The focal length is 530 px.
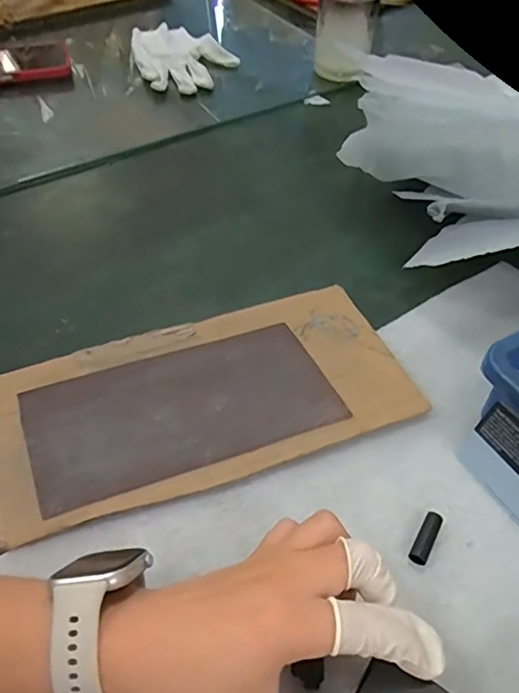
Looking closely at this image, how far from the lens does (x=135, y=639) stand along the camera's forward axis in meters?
0.220

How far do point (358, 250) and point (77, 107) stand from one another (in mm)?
647

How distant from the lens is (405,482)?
330 mm

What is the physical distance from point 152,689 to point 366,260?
363 mm

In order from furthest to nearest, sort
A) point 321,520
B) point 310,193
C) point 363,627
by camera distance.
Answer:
point 310,193
point 321,520
point 363,627

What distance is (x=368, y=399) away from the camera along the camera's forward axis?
0.358 meters

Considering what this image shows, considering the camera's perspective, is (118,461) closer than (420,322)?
Yes

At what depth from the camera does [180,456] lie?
33.2 cm

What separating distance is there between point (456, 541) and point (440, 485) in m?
0.034

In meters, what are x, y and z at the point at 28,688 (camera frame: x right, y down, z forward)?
(-0.099, 0.146, 0.225)

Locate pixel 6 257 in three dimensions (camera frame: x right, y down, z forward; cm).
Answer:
(-22.0, -7.8, 46.0)

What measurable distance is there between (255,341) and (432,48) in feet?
1.993

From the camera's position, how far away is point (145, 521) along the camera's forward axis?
1.015 ft

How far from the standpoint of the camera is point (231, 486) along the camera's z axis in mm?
323

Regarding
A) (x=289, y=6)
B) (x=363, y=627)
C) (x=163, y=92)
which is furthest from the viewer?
(x=289, y=6)

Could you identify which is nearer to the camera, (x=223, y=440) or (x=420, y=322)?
(x=223, y=440)

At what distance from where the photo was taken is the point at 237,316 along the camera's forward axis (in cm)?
41.3

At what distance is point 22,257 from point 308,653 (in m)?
0.396

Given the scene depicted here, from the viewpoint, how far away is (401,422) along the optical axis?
1.150 ft

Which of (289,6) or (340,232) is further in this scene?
(289,6)

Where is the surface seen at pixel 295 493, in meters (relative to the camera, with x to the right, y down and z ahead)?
(0.022, 0.090, 0.323)

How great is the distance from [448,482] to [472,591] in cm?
6.4

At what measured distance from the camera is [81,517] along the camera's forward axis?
30.7cm
